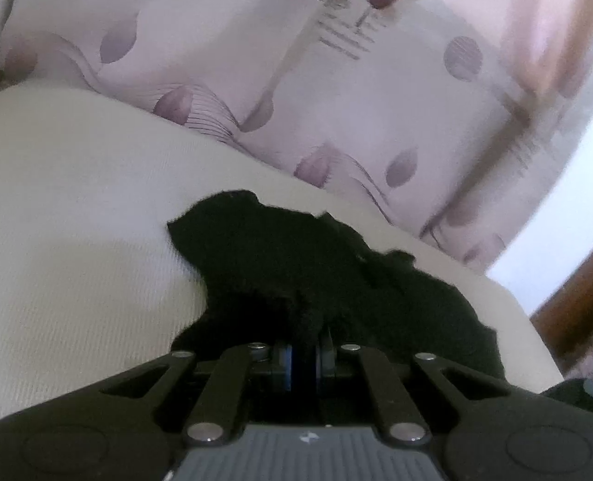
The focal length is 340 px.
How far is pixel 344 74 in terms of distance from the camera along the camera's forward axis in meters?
0.475

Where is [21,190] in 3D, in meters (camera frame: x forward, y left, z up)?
(0.251, 0.261, 0.049)

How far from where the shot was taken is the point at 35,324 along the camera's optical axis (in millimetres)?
182

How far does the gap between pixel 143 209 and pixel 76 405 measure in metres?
0.298

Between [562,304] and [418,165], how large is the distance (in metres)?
0.867

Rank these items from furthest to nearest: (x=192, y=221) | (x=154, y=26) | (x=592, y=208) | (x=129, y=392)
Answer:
(x=592, y=208)
(x=154, y=26)
(x=192, y=221)
(x=129, y=392)

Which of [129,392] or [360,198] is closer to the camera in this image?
[129,392]

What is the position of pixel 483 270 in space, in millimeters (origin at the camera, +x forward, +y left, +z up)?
(791, -474, -74)

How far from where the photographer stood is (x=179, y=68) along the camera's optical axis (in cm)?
45.9

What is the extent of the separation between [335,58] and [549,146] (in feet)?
1.554

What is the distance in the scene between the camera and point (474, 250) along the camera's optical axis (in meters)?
0.731

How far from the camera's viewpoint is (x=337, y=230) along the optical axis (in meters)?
0.473

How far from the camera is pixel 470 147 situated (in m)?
0.579

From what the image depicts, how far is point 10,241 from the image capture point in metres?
0.211

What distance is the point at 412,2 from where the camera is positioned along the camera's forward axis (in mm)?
388

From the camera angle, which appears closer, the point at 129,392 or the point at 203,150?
the point at 129,392

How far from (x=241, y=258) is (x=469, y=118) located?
0.482m
